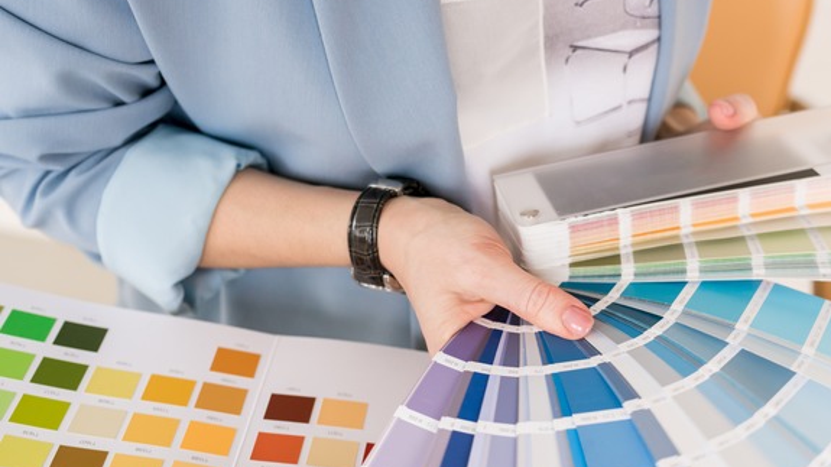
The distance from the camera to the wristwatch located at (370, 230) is 0.656 meters.
